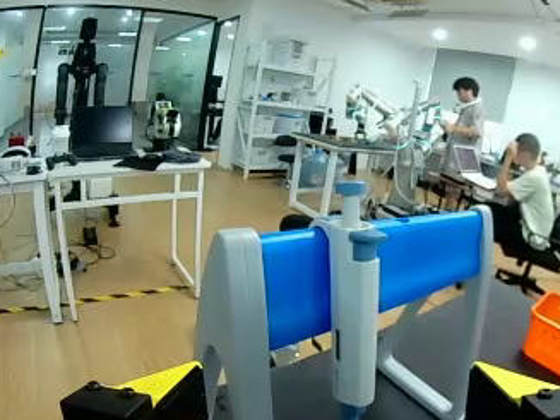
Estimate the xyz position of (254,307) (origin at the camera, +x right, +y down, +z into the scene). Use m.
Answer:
(-0.014, 0.052, 0.190)

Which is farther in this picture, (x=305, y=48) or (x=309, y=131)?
(x=309, y=131)

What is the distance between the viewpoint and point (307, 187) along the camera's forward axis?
14.459ft

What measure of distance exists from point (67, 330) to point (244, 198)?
8.105 ft

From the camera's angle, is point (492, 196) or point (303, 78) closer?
point (492, 196)

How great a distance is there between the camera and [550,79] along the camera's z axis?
4.016 metres

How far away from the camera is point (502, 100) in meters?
4.779

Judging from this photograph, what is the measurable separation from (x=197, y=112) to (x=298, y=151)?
283.2 cm

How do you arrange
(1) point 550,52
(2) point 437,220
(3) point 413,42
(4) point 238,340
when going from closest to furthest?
(4) point 238,340 < (2) point 437,220 < (1) point 550,52 < (3) point 413,42

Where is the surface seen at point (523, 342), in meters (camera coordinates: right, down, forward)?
(0.453, 0.247, 0.540)

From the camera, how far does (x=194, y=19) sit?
5121 millimetres

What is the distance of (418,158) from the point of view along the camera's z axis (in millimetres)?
2934

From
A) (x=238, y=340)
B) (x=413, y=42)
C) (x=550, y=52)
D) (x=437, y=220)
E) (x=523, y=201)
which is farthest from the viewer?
(x=413, y=42)

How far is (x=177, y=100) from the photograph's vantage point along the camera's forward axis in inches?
216.03

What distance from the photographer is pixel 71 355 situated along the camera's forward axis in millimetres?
1347

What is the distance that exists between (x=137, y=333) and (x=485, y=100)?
5.784 meters

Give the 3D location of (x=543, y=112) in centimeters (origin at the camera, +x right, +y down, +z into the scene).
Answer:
(379.1, -154.1, 418.4)

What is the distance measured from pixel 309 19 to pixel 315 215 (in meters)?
3.005

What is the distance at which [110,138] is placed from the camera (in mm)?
1810

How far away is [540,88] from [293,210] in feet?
13.627

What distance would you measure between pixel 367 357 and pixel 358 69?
5.701 metres

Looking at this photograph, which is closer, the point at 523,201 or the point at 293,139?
the point at 523,201

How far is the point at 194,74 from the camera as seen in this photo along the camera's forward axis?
546.9 cm
